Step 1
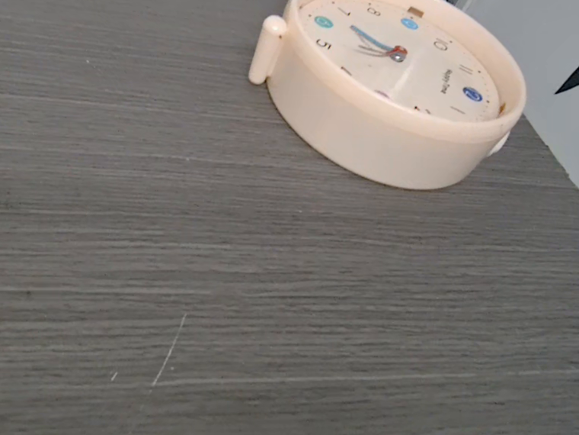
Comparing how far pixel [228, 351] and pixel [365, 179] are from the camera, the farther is pixel [365, 179].
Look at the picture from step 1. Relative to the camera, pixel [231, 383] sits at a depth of seventeen centimetres.
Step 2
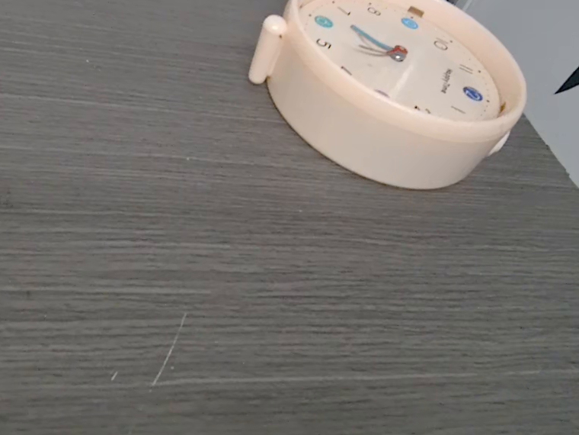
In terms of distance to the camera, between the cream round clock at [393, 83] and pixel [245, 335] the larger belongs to the cream round clock at [393, 83].
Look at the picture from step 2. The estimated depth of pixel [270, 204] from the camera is twenty-two centimetres.
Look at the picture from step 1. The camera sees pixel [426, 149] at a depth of twenty-four centimetres.
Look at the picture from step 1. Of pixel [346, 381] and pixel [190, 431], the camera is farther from pixel [346, 381].
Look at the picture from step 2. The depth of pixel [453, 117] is twenty-five centimetres.
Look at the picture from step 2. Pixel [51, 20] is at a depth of twenty-five centimetres.
